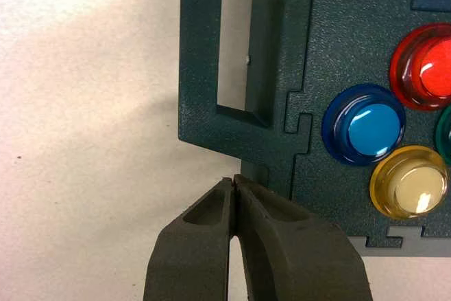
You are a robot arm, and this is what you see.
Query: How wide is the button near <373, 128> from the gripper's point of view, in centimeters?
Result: 3.2cm
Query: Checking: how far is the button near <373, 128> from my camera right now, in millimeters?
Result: 111mm
